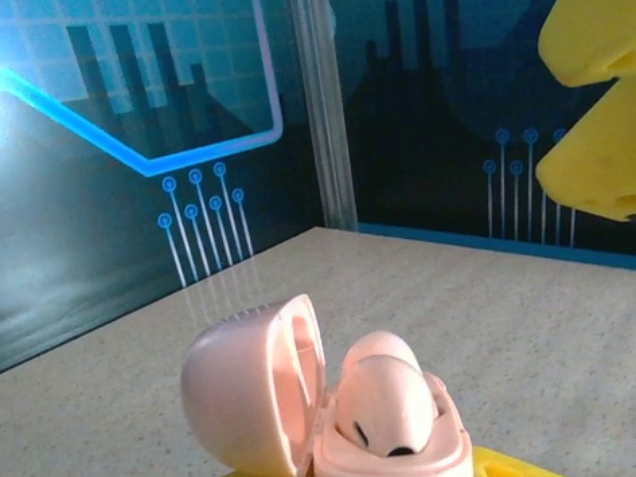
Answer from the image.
### Packing a shelf left to right in the order shown in the photo, does the lid go in after or before the earbud seen at x=385, y=405?
A: after B: before
B: before

### Moving a pointer leftward across the image, is the lid reached after the earbud seen at x=385, y=405?
A: no B: yes
B: yes

